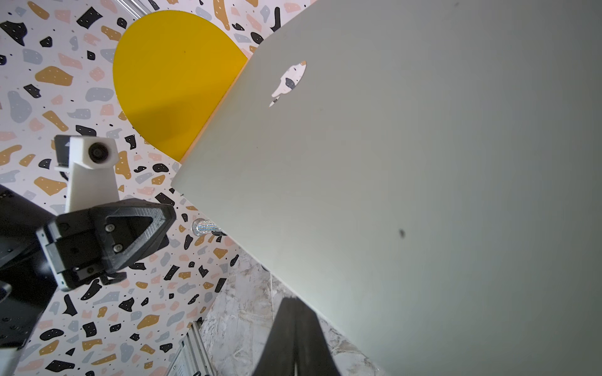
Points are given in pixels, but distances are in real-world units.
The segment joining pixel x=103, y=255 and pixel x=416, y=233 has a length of 28.0 cm.
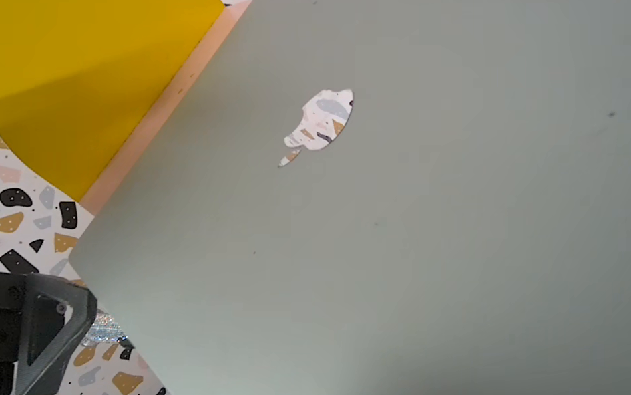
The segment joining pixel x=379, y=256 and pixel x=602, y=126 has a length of 6.2 cm.
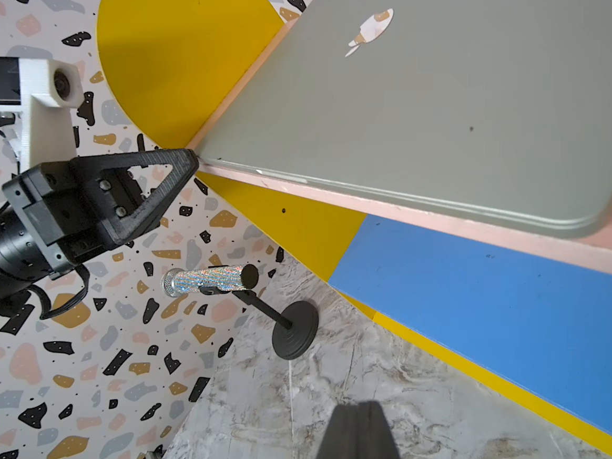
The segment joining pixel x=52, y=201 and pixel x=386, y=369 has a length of 47.4 cm.
